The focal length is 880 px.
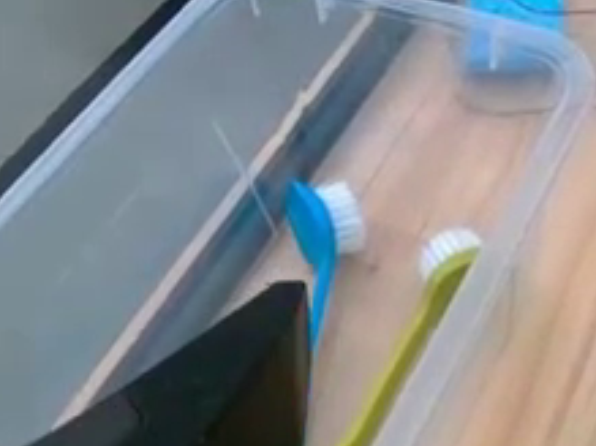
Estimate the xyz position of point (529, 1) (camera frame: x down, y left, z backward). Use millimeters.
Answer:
(-145, -151, -555)

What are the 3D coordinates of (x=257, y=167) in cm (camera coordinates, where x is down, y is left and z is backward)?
(-3.0, 2.0, -47.9)

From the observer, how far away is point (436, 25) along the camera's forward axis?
0.372 m

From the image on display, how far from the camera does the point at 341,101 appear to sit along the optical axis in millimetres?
533

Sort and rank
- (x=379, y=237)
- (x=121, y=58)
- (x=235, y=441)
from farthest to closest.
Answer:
1. (x=121, y=58)
2. (x=379, y=237)
3. (x=235, y=441)

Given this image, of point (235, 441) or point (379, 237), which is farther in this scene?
point (379, 237)

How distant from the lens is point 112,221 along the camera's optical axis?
398 millimetres

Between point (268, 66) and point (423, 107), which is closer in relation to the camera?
point (268, 66)

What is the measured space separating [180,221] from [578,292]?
8.03 inches

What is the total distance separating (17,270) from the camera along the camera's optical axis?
0.360 m

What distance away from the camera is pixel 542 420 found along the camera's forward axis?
0.408 m

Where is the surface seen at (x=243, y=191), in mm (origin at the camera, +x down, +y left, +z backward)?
(-17, 28, -483)

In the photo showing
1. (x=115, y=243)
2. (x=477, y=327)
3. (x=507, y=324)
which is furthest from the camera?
(x=507, y=324)

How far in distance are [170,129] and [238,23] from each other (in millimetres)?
60

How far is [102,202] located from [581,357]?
23.5 centimetres

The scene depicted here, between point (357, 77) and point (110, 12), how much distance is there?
1.625 metres

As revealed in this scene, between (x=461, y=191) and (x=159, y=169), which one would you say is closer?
(x=159, y=169)

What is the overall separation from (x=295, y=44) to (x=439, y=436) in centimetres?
19.9

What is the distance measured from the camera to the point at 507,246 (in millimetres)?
296

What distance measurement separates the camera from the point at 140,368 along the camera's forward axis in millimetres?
452

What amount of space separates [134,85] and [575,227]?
0.795ft

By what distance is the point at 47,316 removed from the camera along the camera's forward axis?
383 mm

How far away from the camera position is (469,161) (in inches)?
19.96
